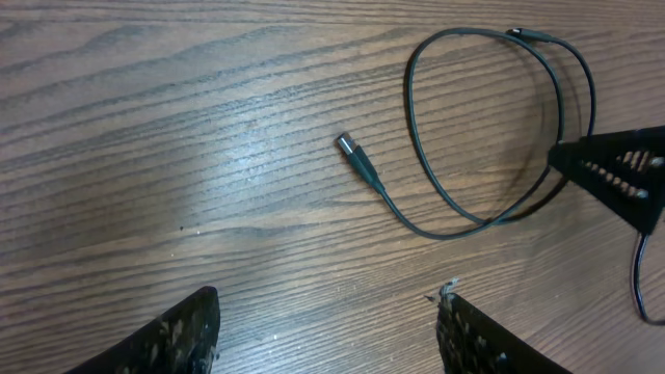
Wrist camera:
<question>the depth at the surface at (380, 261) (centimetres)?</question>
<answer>Approximately 25.7 cm.</answer>
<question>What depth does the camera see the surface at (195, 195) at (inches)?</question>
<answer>Approximately 8.1 in.</answer>
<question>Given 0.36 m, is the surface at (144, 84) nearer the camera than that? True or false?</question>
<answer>True.</answer>
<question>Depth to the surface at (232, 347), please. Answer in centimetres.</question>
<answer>Approximately 21.7 cm.</answer>
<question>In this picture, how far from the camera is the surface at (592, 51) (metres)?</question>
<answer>Approximately 0.345 m.</answer>
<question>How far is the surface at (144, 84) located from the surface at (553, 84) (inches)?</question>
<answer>Approximately 13.8 in.</answer>
